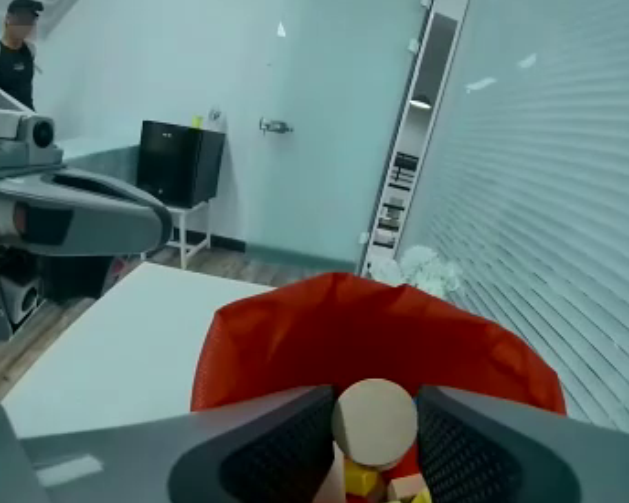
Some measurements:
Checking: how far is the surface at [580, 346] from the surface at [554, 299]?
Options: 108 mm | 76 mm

76 mm

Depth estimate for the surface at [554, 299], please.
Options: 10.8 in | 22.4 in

10.8 in

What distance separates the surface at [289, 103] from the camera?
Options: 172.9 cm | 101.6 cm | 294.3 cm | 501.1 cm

172.9 cm

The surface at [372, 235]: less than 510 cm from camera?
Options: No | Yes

Yes

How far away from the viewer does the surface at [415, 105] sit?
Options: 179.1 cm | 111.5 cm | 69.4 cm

179.1 cm

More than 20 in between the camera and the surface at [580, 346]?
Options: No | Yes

No

